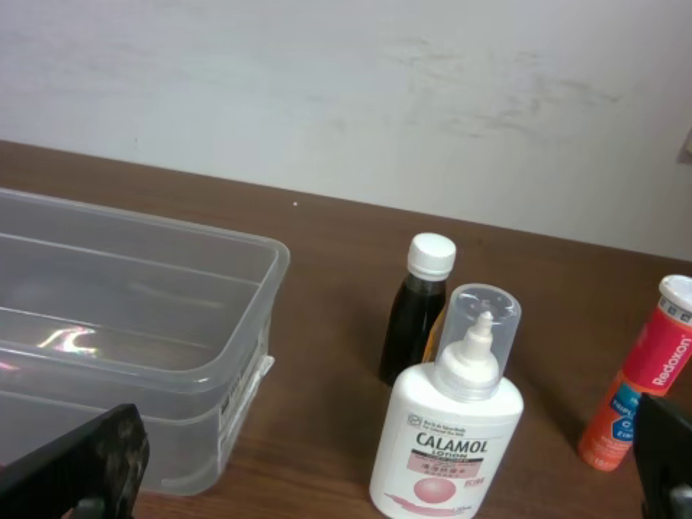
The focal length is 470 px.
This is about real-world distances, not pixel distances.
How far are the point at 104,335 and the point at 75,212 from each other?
3.77 inches

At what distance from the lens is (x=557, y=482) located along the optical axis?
290 millimetres

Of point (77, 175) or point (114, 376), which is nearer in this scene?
point (114, 376)

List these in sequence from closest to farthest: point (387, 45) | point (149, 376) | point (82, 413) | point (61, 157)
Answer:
point (149, 376), point (82, 413), point (387, 45), point (61, 157)

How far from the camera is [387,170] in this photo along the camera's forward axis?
0.614 m

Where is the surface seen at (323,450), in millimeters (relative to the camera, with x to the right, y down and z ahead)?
(-13, 119, 292)

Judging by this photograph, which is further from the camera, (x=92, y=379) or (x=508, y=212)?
(x=508, y=212)

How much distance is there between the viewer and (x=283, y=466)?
0.281m

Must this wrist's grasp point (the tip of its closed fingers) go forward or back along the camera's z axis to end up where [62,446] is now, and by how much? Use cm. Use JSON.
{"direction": "back", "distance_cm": 2.3}

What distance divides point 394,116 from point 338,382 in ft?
1.190

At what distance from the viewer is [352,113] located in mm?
584

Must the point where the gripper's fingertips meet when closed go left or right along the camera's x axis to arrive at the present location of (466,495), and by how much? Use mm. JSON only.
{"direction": "right", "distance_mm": 57}

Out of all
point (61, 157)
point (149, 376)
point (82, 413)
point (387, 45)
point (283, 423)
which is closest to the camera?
point (149, 376)

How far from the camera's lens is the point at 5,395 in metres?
0.228

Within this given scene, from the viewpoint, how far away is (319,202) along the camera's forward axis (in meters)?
0.622

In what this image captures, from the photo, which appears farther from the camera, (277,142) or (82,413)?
(277,142)

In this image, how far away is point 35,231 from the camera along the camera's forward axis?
0.333 meters

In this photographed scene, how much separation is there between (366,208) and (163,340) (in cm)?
33.7

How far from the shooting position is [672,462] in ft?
0.238

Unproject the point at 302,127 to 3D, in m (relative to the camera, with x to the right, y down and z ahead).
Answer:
(-0.055, -0.169, 0.603)

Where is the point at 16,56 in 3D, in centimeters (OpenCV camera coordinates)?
(-41.5, -25.6, 60.7)

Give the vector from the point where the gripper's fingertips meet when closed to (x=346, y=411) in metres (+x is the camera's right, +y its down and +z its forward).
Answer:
(-0.004, 0.070, 0.226)

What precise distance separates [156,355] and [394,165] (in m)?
0.382

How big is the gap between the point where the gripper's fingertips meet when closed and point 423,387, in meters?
0.126

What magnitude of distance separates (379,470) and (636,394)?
15.9cm

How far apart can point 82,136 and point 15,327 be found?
0.380 m

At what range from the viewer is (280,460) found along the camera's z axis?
0.284 metres
